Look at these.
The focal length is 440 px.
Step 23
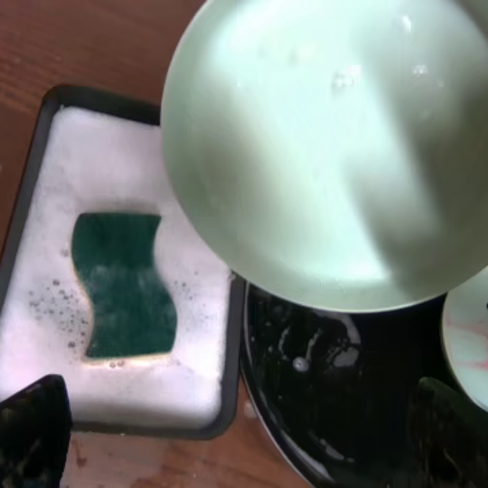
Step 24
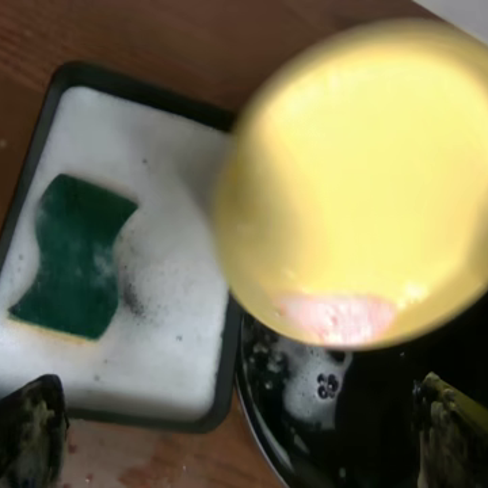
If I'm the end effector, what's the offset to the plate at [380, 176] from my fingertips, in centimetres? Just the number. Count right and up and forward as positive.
(7.6, 0.0, 15.9)
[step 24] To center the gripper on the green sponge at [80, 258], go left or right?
left
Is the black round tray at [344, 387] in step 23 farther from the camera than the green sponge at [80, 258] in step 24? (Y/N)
Y
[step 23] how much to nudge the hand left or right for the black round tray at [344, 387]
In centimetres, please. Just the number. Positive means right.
9.7
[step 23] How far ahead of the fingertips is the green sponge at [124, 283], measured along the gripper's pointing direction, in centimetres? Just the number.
22.6
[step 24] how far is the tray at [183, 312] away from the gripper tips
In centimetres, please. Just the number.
27.3
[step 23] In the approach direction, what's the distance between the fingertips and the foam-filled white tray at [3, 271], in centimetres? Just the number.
21.5
